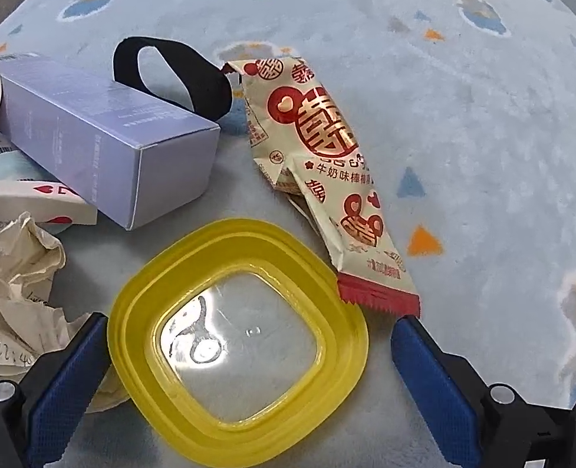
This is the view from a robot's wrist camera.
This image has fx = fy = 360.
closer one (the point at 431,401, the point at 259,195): the point at 431,401
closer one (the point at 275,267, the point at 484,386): the point at 484,386
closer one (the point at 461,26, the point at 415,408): the point at 415,408
